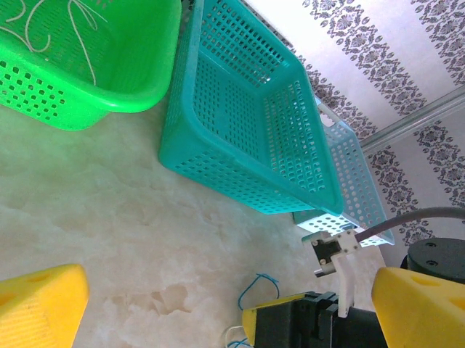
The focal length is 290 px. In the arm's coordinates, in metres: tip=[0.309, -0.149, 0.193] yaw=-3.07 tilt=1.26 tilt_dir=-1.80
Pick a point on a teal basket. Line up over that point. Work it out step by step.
Teal basket: at (244, 134)
Spot straight below the gripper: (50, 344)
Offset right in the picture: about 0.181 m
Offset up in the picture: about 0.335 m
Picture right, in the arm's axes = (cos(yaw), sin(yaw)) = (cos(-3.07), sin(-3.07)) = (-0.997, -0.072)
Picture up, in the arm's axes = (-sin(yaw), cos(yaw)) = (0.072, -0.997)
Move = offset right * picture right + offset up * picture up = 0.181 * (-0.997, -0.072) + 0.335 * (0.072, -0.997) = (-0.156, -0.347) m
Goal = tip + move = (0.309, -0.149) + (-0.156, -0.347) = (0.153, -0.496) m
Distance to move = sqrt((-0.156)^2 + (-0.347)^2) = 0.380 m
Lined up already (within 0.02 m)? 0.380 >= 0.02, so no
